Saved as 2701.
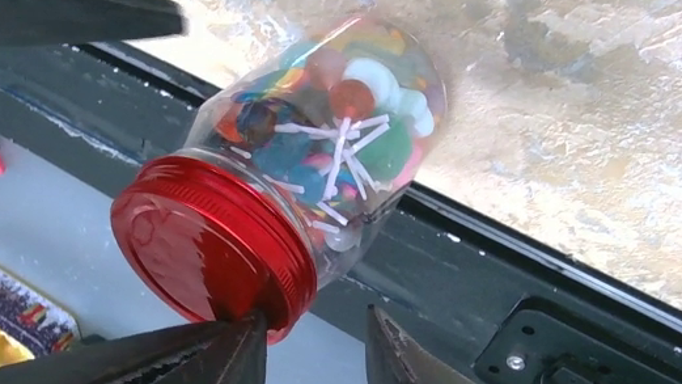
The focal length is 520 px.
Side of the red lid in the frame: left.
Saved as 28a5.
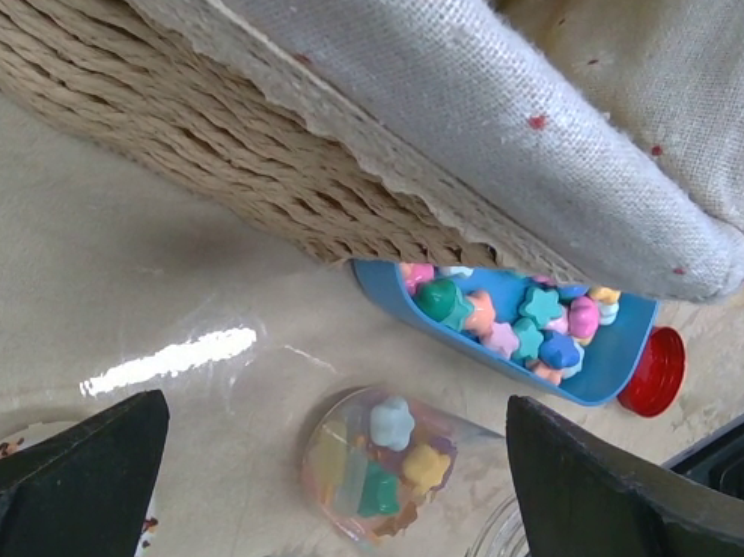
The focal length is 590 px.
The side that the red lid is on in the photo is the right.
